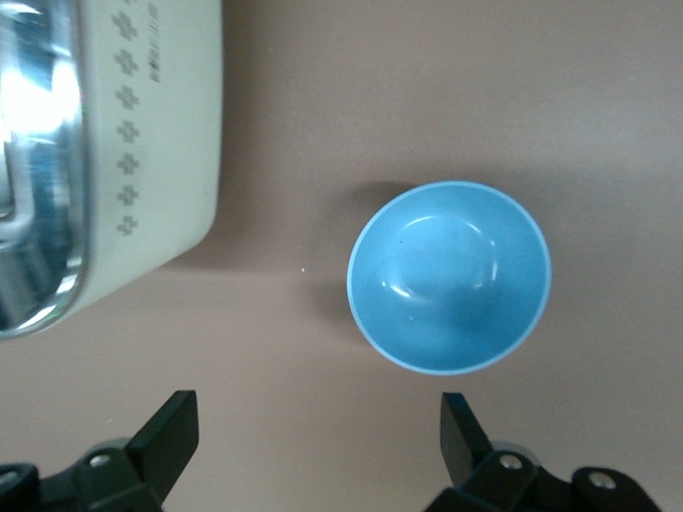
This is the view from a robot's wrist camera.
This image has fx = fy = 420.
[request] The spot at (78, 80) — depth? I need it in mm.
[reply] Maybe 138 mm.
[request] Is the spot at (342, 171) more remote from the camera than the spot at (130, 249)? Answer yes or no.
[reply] Yes.
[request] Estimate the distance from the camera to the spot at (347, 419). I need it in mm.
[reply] It's about 363 mm away.
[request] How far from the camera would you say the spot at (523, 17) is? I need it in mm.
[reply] The camera is 288 mm from the spot at (523, 17).
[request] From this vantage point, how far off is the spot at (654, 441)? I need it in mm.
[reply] Roughly 361 mm.
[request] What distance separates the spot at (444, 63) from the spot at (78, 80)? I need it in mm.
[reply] Estimated: 240 mm.
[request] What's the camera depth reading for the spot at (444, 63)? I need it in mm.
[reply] Roughly 296 mm from the viewpoint.
